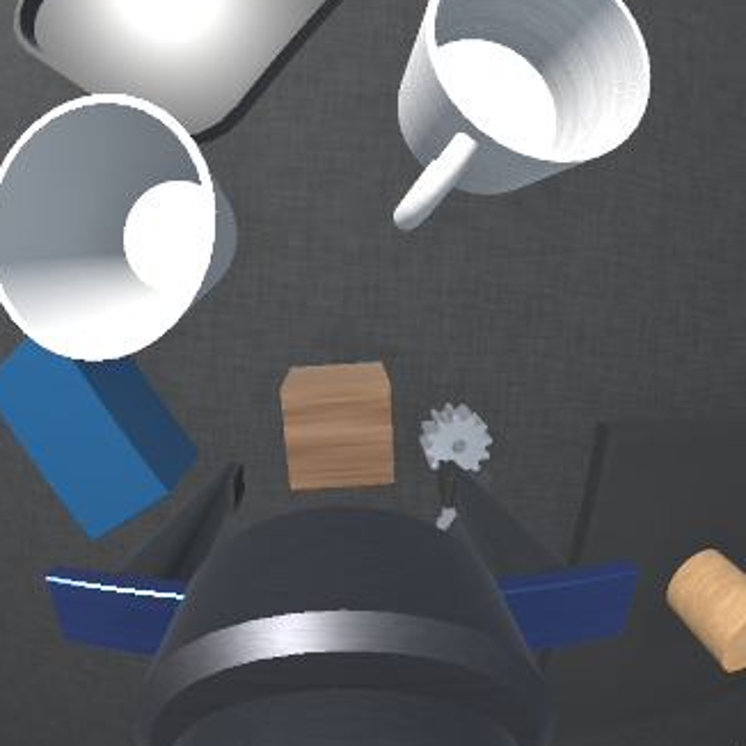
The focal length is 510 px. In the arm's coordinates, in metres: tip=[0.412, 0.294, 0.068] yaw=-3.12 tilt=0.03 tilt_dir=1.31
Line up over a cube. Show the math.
Cube: at (337, 426)
Spot straight below the gripper: (341, 438)
Offset right in the image ≈ -0.001 m
Offset up in the image ≈ 0.005 m
Image right, in the arm's axes = (cos(yaw), sin(yaw)) = (cos(-3.12), sin(-3.12)) = (-1.000, -0.022)
Image up, in the arm's axes = (-sin(yaw), cos(yaw)) = (0.022, -1.000)
Move = offset right · image right + offset up · image up = -0.001 · (-1.000, -0.022) + 0.005 · (0.022, -1.000) = (0.001, -0.005) m
Goal = tip + move = (0.412, 0.294) + (0.001, -0.005) = (0.413, 0.289) m
Distance to move = √(0.001² + (-0.005)²) = 0.005 m
Already lined up (within 0.02 m)? 0.005 < 0.02, so yes
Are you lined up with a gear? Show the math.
Gear: at (451, 431)
Spot straight below the gripper: (341, 438)
Offset right in the image ≈ 0.053 m
Offset up in the image ≈ -0.007 m
Image right, in the arm's axes = (cos(yaw), sin(yaw)) = (cos(-3.12), sin(-3.12)) = (-1.000, -0.022)
Image up, in the arm's axes = (-sin(yaw), cos(yaw)) = (0.022, -1.000)
Move = offset right · image right + offset up · image up = 0.053 · (-1.000, -0.022) + (-0.007) · (0.022, -1.000) = (-0.053, 0.006) m
Goal = tip + move = (0.412, 0.294) + (-0.053, 0.006) = (0.359, 0.300) m
Distance to move = √((-0.053)² + 0.006²) = 0.053 m
Lined up (within 0.02 m)? 0.053 ≥ 0.02, so no
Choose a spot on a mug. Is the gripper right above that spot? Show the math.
Mug: at (518, 76)
Spot straight below the gripper: (341, 438)
Offset right in the image ≈ 0.091 m
Offset up in the image ≈ 0.168 m
Image right, in the arm's axes = (cos(yaw), sin(yaw)) = (cos(-3.12), sin(-3.12)) = (-1.000, -0.022)
Image up, in the arm's axes = (-sin(yaw), cos(yaw)) = (0.022, -1.000)
Move = offset right · image right + offset up · image up = 0.091 · (-1.000, -0.022) + 0.168 · (0.022, -1.000) = (-0.087, -0.170) m
Goal = tip + move = (0.412, 0.294) + (-0.087, -0.170) = (0.325, 0.124) m
Distance to move = √((-0.087)² + (-0.170)²) = 0.191 m
Lined up (within 0.02 m)? 0.191 ≥ 0.02, so no
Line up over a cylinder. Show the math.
Cylinder: at (724, 609)
Spot straight below the gripper: (341, 438)
Offset right in the image ≈ 0.227 m
Offset up in the image ≈ -0.122 m
Image right, in the arm's axes = (cos(yaw), sin(yaw)) = (cos(-3.12), sin(-3.12)) = (-1.000, -0.022)
Image up, in the arm's axes = (-sin(yaw), cos(yaw)) = (0.022, -1.000)
Move = offset right · image right + offset up · image up = 0.227 · (-1.000, -0.022) + (-0.122) · (0.022, -1.000) = (-0.230, 0.117) m
Goal = tip + move = (0.412, 0.294) + (-0.230, 0.117) = (0.182, 0.411) m
Distance to move = √((-0.230)² + 0.117²) = 0.258 m
Already lined up (within 0.02 m)? 0.258 ≥ 0.02, so no
